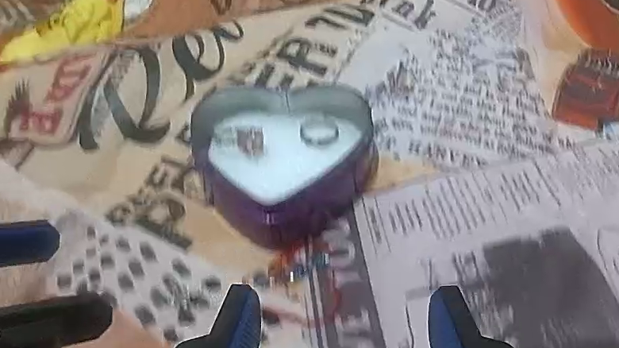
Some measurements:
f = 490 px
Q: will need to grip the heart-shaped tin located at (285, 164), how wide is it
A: 9.5 centimetres.
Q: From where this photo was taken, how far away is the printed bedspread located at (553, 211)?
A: 25.0 centimetres.
